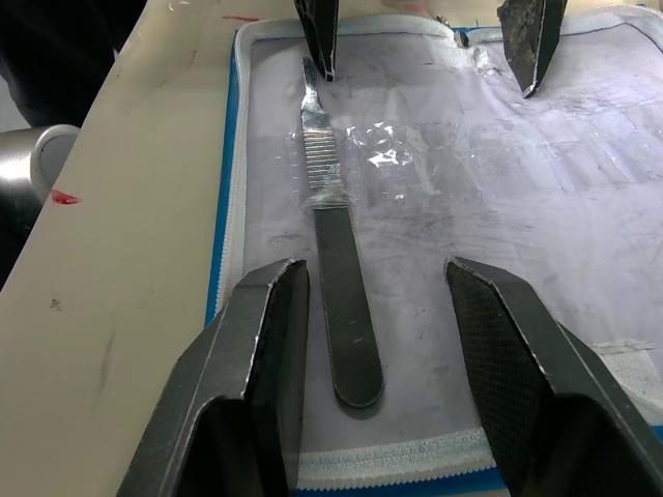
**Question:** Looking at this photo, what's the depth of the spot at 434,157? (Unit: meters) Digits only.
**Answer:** 0.131

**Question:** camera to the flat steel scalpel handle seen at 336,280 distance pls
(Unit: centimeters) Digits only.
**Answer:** 10.3

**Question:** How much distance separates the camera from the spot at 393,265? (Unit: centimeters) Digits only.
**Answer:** 10.8

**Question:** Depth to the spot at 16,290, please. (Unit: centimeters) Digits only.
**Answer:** 10.7

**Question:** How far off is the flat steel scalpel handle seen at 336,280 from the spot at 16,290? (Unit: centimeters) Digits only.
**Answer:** 8.6

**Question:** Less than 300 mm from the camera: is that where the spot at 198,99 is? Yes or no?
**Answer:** Yes.

